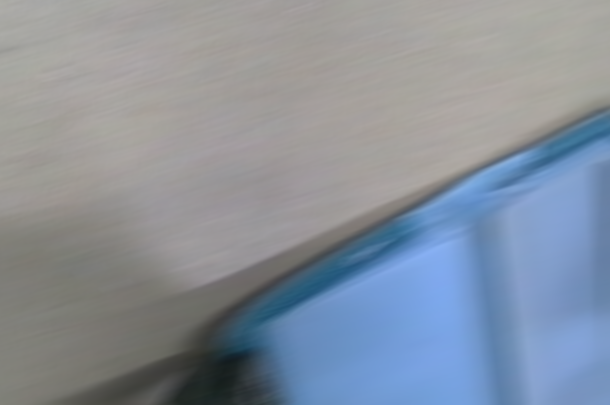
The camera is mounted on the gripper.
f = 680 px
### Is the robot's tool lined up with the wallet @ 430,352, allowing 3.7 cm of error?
No.

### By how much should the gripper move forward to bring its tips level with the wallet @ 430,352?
Approx. 1.8 cm.

